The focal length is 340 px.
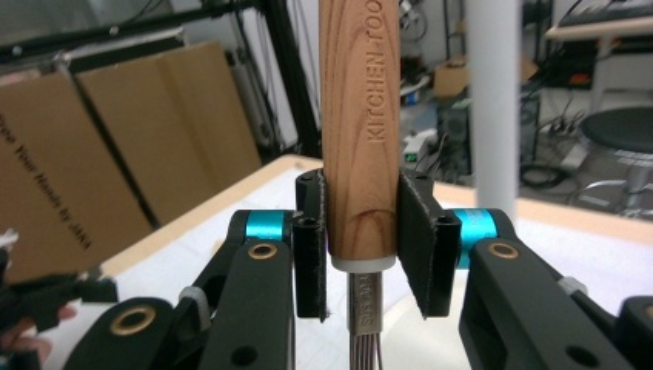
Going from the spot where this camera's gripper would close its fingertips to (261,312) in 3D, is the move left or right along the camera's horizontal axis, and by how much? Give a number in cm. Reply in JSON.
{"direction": "left", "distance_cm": 1.9}

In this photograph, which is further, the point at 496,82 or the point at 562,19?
the point at 562,19

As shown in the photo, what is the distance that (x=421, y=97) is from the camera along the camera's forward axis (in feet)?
9.393

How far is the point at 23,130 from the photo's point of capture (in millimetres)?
1454

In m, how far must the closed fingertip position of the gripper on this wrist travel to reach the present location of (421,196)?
0.033

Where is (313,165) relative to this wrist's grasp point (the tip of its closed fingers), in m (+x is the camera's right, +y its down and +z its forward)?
(-0.036, -0.044, 0.575)

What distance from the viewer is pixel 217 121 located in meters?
2.007

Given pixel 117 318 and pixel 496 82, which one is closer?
pixel 117 318

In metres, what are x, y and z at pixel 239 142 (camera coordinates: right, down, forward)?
(-0.553, -0.264, 2.124)

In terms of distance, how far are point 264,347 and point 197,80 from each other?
6.801 feet

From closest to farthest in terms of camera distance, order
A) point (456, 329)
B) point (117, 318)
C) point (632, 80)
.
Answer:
point (117, 318), point (456, 329), point (632, 80)

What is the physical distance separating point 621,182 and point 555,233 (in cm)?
108.6

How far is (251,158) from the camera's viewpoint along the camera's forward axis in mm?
2201

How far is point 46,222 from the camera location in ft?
5.122

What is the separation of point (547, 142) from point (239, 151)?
5.749 ft

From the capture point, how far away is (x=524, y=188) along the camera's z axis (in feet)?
4.813

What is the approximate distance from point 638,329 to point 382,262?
56 mm

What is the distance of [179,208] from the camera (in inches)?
75.75

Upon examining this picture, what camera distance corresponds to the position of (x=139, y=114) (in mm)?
1717

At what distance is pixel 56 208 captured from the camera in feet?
5.165

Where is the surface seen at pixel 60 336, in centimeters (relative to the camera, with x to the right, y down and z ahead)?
(-32.6, 18.7, 40.7)

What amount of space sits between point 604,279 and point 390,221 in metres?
0.325

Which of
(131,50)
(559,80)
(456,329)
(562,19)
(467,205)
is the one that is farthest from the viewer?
(559,80)

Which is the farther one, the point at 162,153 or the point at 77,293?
the point at 162,153

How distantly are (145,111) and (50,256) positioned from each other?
831mm

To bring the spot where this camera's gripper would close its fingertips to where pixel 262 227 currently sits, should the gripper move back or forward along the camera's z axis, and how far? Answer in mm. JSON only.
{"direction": "back", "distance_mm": 35}

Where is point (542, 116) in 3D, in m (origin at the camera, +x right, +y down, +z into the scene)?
(1.308, -0.411, 2.012)
